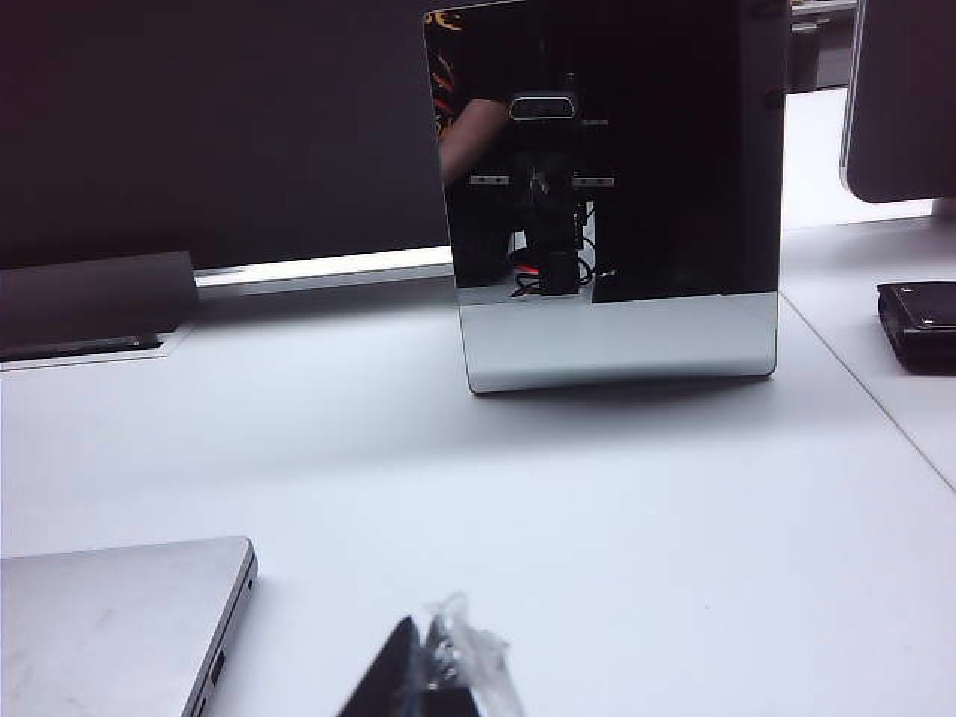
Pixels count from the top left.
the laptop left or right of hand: Left
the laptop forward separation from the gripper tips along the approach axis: 12 centimeters
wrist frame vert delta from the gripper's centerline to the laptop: Down: 16 centimeters
